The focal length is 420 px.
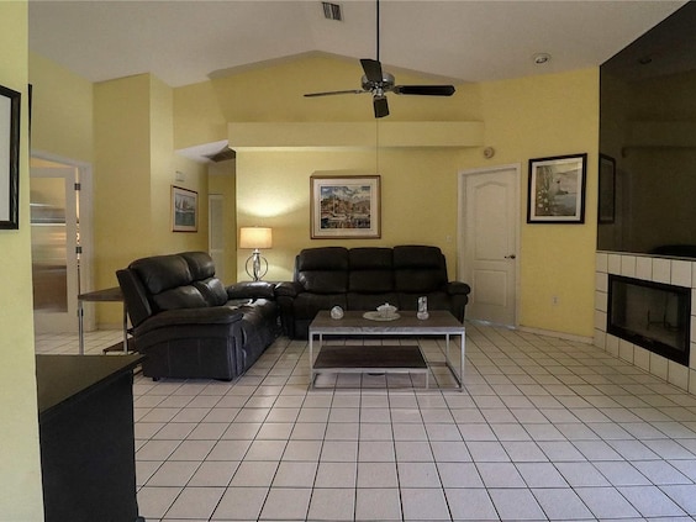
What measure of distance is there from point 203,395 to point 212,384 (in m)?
0.24

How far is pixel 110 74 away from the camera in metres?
5.04

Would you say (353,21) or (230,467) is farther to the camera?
(353,21)

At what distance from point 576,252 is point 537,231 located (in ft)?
1.67

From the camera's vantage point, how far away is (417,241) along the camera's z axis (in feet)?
18.8

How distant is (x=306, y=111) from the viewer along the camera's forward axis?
5602mm

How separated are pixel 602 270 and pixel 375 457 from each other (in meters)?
3.36

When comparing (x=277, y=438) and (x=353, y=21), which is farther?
(x=353, y=21)

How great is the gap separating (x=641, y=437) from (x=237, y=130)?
203 inches

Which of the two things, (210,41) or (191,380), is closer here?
(191,380)

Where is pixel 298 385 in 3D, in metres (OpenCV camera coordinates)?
(-0.39, 0.99, 3.35)

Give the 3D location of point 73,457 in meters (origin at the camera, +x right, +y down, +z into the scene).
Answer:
(-0.82, 0.59, 1.30)

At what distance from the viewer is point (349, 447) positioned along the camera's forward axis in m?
2.37

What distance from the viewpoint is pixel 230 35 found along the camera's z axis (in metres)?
4.66

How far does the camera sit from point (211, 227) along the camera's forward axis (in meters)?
8.20

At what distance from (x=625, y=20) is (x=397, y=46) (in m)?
2.19

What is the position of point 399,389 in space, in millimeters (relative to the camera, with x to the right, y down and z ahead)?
(401, 998, 3259)

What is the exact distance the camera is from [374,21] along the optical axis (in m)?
4.38

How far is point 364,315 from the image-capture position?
145 inches

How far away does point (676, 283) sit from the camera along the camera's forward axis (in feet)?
10.5

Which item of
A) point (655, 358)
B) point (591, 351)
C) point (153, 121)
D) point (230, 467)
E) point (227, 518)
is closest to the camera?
point (227, 518)

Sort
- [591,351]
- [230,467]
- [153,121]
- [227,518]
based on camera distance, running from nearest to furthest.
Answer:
[227,518]
[230,467]
[591,351]
[153,121]

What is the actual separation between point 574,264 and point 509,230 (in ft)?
2.95
